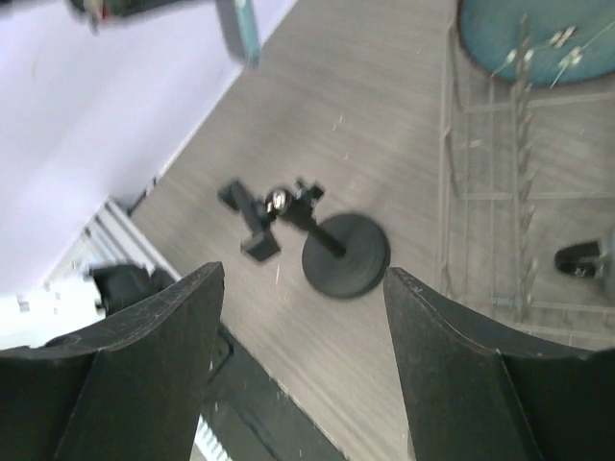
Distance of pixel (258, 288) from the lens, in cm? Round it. About 51 cm.
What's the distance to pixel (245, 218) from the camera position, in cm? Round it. About 31 cm.
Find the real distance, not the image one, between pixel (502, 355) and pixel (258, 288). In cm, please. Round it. About 46 cm.
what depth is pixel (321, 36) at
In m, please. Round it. About 0.62 m.
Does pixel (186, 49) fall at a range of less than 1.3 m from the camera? Yes.
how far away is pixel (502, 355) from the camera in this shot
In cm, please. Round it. About 6 cm.
